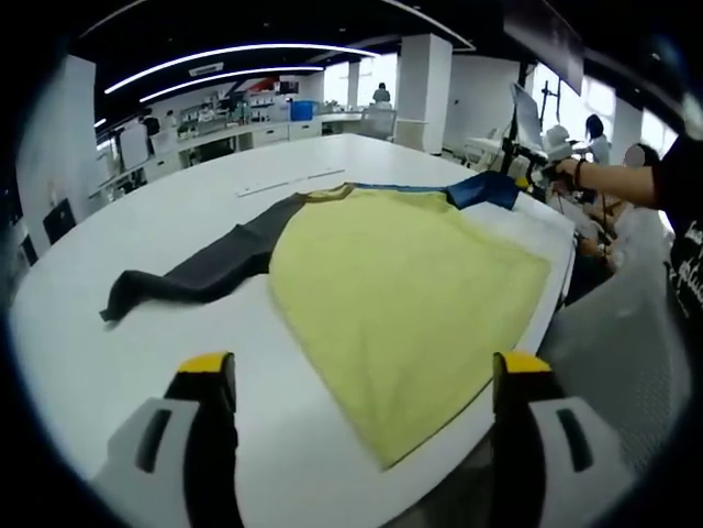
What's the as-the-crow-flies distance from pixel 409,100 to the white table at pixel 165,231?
187.0in
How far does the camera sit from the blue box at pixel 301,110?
89.5in
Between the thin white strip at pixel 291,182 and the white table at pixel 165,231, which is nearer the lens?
the white table
